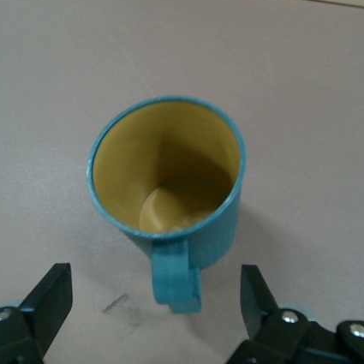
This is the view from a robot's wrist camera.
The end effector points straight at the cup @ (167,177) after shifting 0 centimeters to the right and 4 centimeters up.
